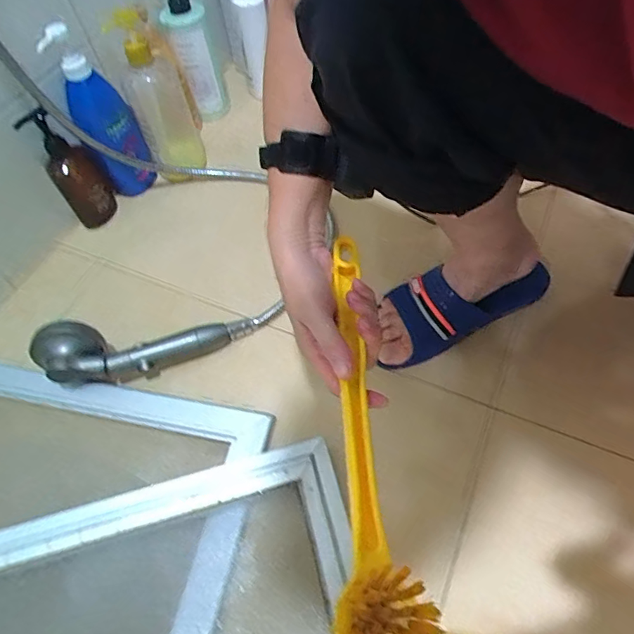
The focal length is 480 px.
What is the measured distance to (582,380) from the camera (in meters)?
0.59

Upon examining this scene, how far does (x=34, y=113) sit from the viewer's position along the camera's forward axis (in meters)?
0.60

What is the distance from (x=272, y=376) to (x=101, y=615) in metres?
0.30

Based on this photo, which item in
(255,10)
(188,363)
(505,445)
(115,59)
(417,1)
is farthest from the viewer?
(255,10)

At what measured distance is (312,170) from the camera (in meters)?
0.42

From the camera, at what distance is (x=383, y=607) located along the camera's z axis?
253 mm

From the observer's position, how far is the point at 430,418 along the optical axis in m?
0.56

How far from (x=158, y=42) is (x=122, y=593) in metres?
0.76

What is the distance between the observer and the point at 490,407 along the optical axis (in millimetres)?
572

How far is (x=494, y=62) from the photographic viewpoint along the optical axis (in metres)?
0.23

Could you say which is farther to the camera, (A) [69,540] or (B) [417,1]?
(A) [69,540]

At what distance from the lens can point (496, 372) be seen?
59.5cm

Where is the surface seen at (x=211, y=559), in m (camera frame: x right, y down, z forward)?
(-0.106, 0.245, 0.491)

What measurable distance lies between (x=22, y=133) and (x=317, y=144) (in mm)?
437

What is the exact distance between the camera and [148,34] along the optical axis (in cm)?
72.1

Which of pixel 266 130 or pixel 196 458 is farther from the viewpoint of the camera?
pixel 196 458

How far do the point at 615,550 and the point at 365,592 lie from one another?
0.36 metres

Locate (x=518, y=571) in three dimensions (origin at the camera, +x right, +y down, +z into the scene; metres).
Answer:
(0.200, 0.253, 0.484)

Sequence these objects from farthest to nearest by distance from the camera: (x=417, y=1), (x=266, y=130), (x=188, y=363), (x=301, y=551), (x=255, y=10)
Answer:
(x=255, y=10) → (x=188, y=363) → (x=301, y=551) → (x=266, y=130) → (x=417, y=1)

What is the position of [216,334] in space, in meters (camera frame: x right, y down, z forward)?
(-0.132, 0.023, 0.625)

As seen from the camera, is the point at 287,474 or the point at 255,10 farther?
the point at 255,10

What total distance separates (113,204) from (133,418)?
371 millimetres

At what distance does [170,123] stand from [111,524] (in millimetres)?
591
